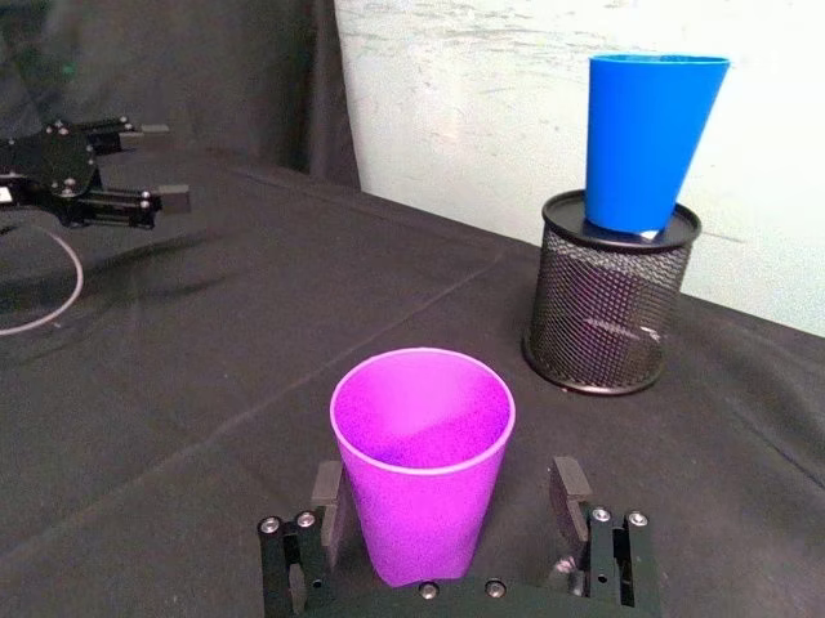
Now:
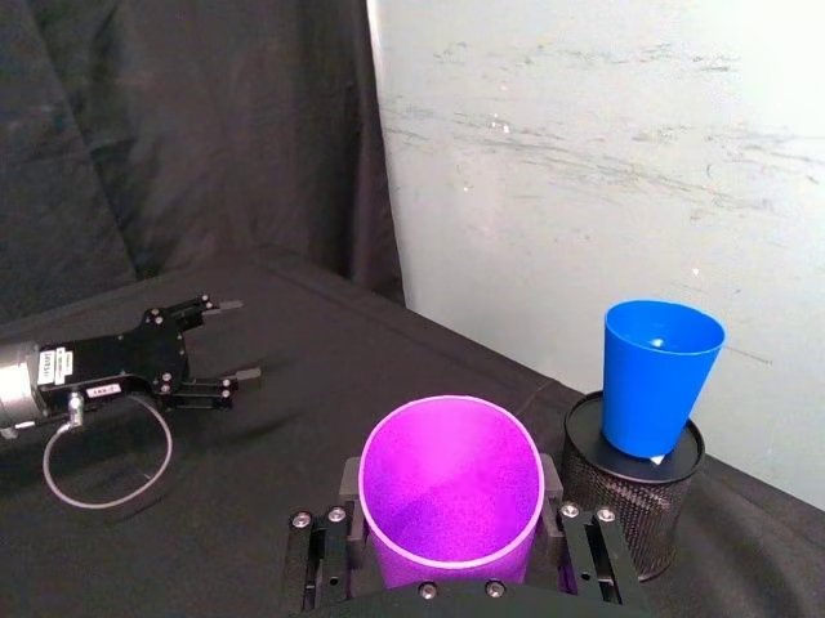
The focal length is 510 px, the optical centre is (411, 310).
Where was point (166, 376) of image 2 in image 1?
[70, 181]
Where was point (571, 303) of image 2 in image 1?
[539, 205]
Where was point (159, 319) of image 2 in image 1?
[63, 131]
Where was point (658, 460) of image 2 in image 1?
[649, 235]
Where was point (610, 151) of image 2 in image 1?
[581, 24]
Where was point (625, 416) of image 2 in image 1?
[615, 174]
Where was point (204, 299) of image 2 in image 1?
[122, 121]
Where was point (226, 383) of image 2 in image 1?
[145, 194]
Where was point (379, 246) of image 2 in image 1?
[337, 162]
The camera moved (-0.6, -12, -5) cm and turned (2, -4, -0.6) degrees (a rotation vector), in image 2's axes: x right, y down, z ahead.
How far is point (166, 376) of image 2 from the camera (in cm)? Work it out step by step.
Match in image 1: (70, 181)
Lens distortion: small
With the camera's turn undone = (70, 181) rotated by (-2, 4, 0.6) degrees = (123, 202)
Disparity in y = 202 - 376 = -174 px
Pixels from centre = 202 - 310 = -108 px
Depth = (focal length · move down - pixels from centre · move ahead) / disparity = (510 · (-12) - (-108) · (-5)) / (-174) = (-6120 - 540) / (-174) = -6660 / (-174) = 38.3 cm
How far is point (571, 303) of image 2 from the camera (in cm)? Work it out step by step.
Match in image 1: (539, 205)
Lens distortion: small
With the camera's turn undone = (539, 205) rotated by (-2, 4, 0.6) degrees = (578, 223)
Disparity in y = 223 - 303 = -80 px
Pixels from centre = 223 - 310 = -87 px
Depth = (focal length · move down - pixels from centre · move ahead) / disparity = (510 · (-12) - (-87) · (-5)) / (-80) = (-6120 - 435) / (-80) = -6555 / (-80) = 81.9 cm
